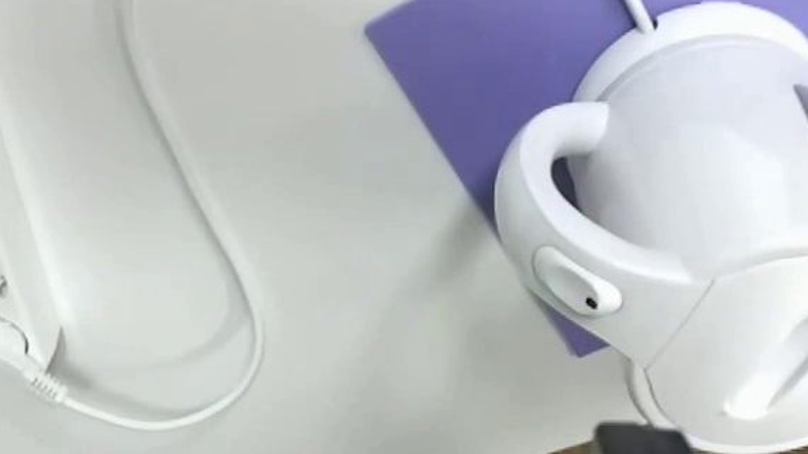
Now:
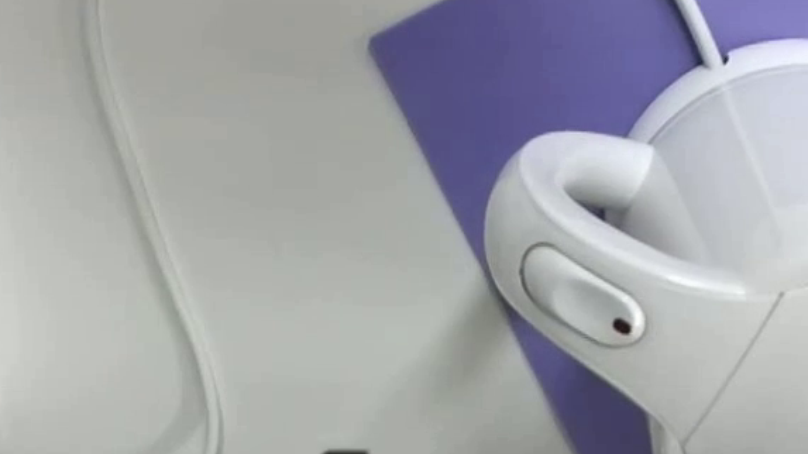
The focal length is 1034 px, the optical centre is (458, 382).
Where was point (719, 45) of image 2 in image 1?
[650, 11]
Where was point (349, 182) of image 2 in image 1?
[355, 135]
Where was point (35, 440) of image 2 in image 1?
[109, 350]
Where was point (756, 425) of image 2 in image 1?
[696, 359]
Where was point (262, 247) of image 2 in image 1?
[287, 189]
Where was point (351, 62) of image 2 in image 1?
[351, 46]
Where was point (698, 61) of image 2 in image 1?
[633, 24]
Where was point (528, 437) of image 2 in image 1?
[511, 308]
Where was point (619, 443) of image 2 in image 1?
hidden
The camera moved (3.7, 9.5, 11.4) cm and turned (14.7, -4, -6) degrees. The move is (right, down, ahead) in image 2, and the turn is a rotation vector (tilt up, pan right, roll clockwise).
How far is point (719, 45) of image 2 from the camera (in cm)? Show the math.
In image 1: (650, 11)
Lens distortion: small
Corrected for the turn = (650, 11) rotated by (-14.7, 4, 6) degrees = (737, 311)
Parallax in y = 311 − 45 = 266 px
Pixels from centre = 311 − 382 = -71 px
Depth = (focal length × move down − pixels from centre × move ahead) / parallax = (1034 × 9.5 − (-71) × 11.4) / 266 = (9823 − (-809.4)) / 266 = 10632.4 / 266 = 40.0 cm
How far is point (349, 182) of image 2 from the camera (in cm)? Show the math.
In image 1: (355, 135)
Lens distortion: small
Corrected for the turn = (355, 135) rotated by (-14.7, 4, 6) degrees = (441, 400)
Parallax in y = 400 − 182 = 218 px
Pixels from centre = 400 − 382 = 18 px
Depth = (focal length × move down − pixels from centre × move ahead) / parallax = (1034 × 9.5 − 18 × 11.4) / 218 = (9823 − 205.2) / 218 = 9617.8 / 218 = 44.1 cm
